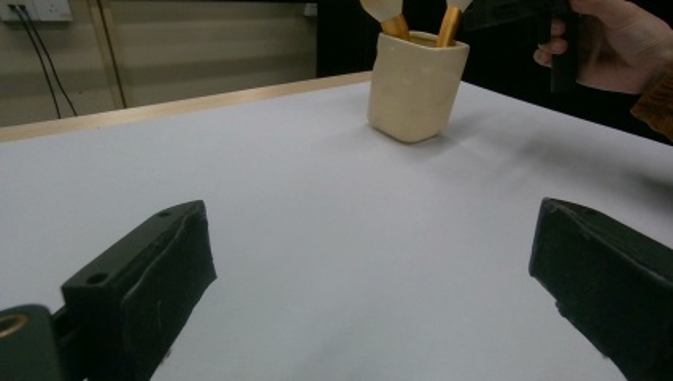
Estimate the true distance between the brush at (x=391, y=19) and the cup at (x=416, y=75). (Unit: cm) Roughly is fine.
approximately 7cm
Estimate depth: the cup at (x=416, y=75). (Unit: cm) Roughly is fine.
approximately 36cm
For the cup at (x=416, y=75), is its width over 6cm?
yes
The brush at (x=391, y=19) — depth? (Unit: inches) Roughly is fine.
approximately 14in
